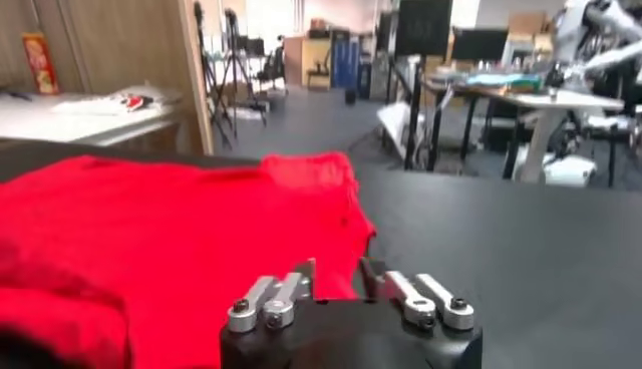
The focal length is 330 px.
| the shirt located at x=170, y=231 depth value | 34 centimetres. |
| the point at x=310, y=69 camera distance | 634 centimetres. |
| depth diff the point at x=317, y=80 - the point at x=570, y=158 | 395 centimetres. |
